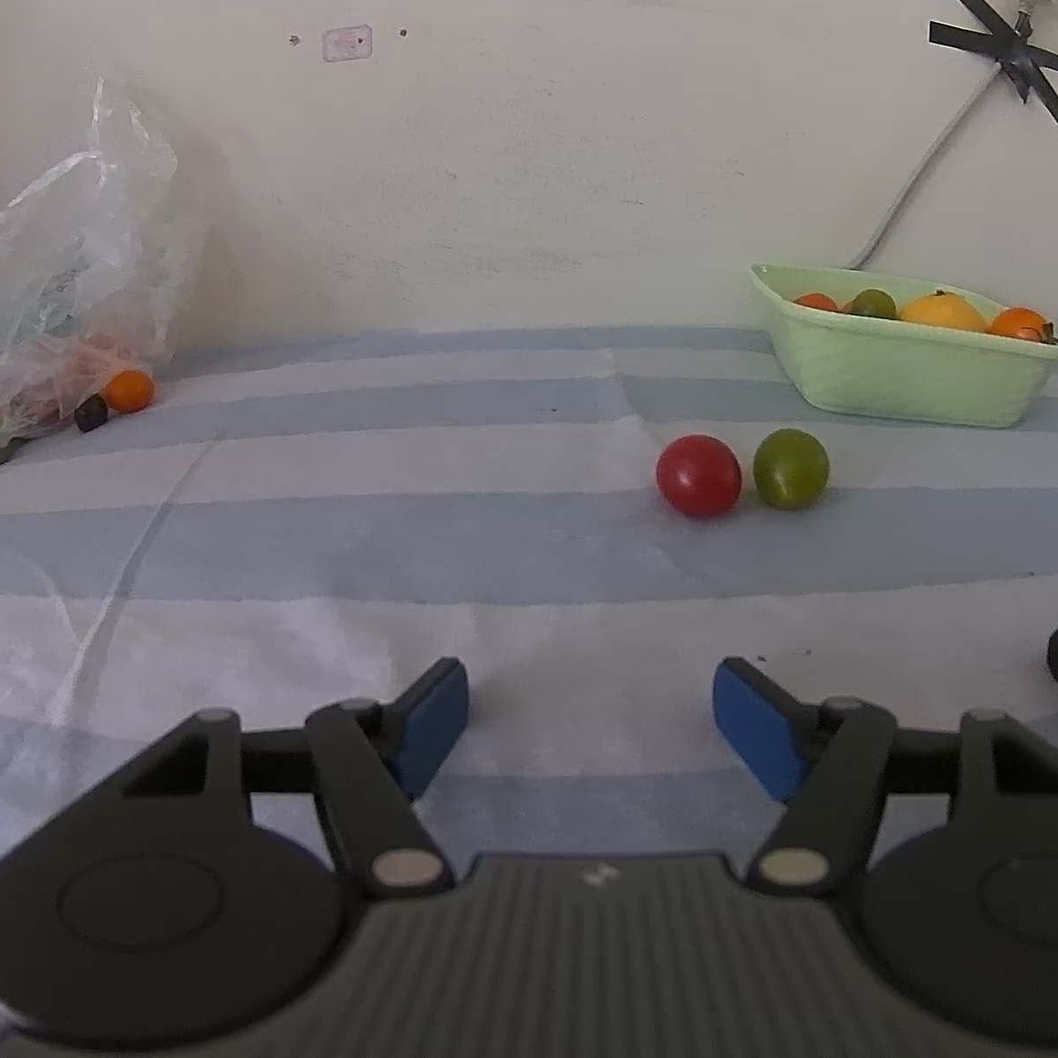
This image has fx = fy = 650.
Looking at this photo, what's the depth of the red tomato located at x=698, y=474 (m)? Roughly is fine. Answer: 0.22 m
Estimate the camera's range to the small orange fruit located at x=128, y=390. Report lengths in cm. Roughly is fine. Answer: 33 cm
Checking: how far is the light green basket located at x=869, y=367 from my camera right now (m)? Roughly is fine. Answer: 0.29 m
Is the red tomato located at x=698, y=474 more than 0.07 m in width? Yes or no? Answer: no
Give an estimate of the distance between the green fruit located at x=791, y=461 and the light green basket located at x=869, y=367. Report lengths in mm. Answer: 104 mm
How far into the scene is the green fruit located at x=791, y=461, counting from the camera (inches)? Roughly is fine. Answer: 9 in
